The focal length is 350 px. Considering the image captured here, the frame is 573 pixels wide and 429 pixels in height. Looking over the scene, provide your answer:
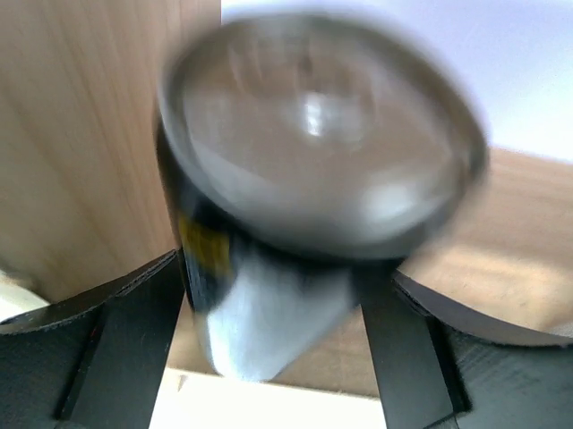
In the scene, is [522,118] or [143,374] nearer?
[143,374]

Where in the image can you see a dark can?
(269,295)

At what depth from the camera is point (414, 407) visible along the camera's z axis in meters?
0.085

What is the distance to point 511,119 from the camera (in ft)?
0.879

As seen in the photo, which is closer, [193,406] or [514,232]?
[514,232]

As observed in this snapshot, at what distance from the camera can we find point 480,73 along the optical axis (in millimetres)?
246

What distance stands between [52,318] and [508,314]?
23.0 cm

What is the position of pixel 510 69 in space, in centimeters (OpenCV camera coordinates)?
(15.8, -10.4, 24.3)

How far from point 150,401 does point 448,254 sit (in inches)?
7.37

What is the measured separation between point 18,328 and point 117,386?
0.035m

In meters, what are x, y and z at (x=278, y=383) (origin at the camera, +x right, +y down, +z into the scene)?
(-0.003, 0.080, 0.167)

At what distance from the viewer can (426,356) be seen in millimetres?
78

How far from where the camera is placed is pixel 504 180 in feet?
0.872

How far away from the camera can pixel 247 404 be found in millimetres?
346

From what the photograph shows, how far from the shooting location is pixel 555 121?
0.267m

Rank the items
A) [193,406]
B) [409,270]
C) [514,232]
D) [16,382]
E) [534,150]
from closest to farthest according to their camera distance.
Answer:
1. [16,382]
2. [409,270]
3. [514,232]
4. [534,150]
5. [193,406]

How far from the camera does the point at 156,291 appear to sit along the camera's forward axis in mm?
115

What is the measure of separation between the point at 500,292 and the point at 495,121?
0.138 metres
